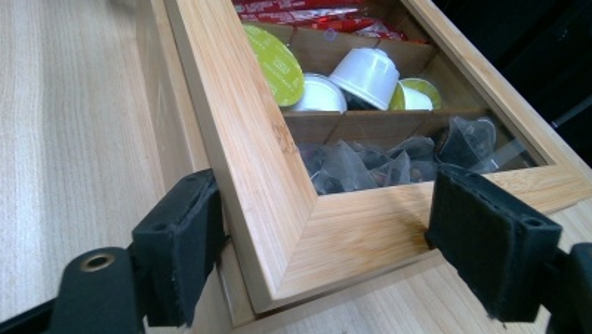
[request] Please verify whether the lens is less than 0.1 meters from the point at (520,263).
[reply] Yes
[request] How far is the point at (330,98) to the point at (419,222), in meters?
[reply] Roughly 0.110 meters
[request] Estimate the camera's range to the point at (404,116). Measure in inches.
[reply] Roughly 7.4 inches
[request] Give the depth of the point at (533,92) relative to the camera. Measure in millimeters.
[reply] Roughly 1873 millimeters
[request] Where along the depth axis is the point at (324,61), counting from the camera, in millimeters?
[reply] Roughly 224 millimeters
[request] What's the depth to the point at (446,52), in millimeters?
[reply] Roughly 254 millimeters
